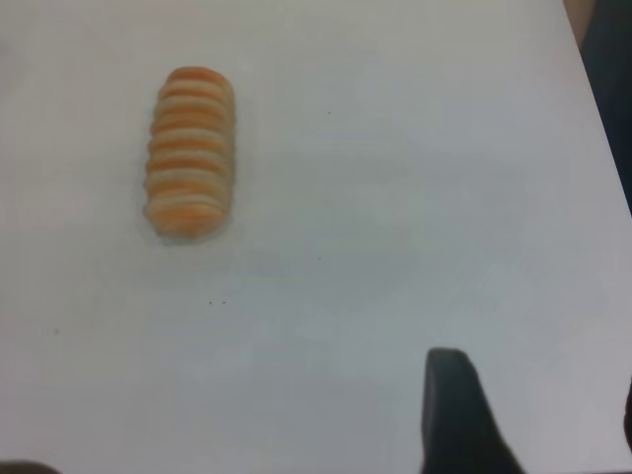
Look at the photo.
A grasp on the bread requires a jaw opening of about 6.4 centimeters.
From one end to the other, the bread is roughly 13.9 centimeters.
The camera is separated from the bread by 44.0 centimeters.
